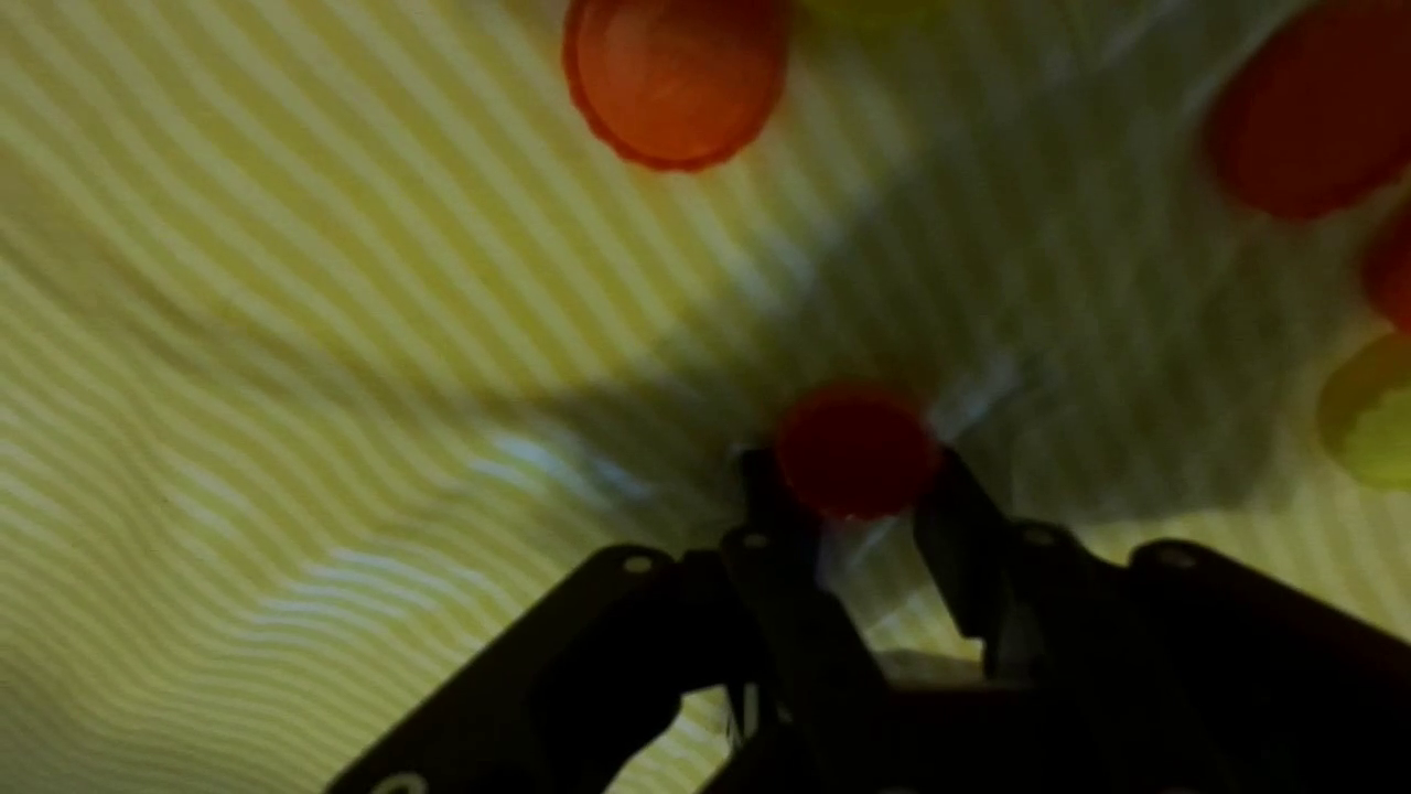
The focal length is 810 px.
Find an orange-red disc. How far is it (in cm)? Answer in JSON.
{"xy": [675, 82], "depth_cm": 11.8}
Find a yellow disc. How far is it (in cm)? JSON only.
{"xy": [1370, 412], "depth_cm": 14.3}
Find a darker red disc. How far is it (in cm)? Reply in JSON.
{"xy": [1312, 122], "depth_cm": 11.6}
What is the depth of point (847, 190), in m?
0.128
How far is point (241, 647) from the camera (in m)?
0.198
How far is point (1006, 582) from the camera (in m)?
0.117
